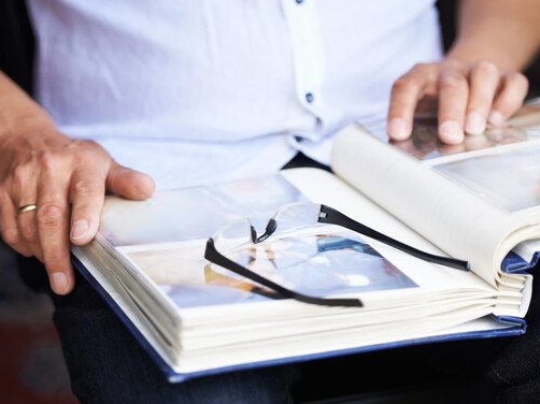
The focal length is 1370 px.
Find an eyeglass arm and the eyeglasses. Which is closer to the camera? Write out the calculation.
Eyeglass arm: pixel (272, 285), depth ≈ 91.7 cm
Eyeglasses: pixel (286, 228), depth ≈ 101.9 cm
Depths: 91.7 < 101.9
Closer: eyeglass arm
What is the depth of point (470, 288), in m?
0.954
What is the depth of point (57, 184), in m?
1.117
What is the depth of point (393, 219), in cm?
109.1
